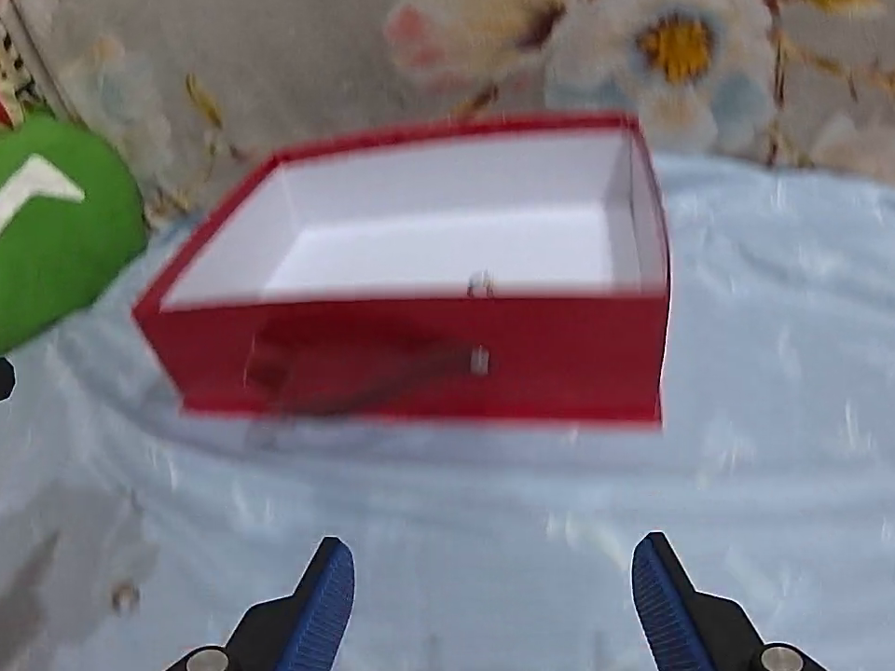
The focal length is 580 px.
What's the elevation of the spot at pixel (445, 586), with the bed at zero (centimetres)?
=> 0.0 cm
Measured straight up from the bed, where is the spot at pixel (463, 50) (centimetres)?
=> 17.2 cm
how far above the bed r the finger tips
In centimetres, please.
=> 11.7 cm
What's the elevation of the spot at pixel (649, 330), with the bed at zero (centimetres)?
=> 6.8 cm
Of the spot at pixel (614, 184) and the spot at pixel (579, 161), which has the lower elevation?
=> the spot at pixel (614, 184)
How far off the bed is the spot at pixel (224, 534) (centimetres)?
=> 0.0 cm
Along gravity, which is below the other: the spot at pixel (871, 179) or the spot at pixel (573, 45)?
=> the spot at pixel (871, 179)
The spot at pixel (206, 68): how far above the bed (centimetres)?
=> 20.8 cm
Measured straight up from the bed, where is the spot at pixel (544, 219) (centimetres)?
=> 2.6 cm
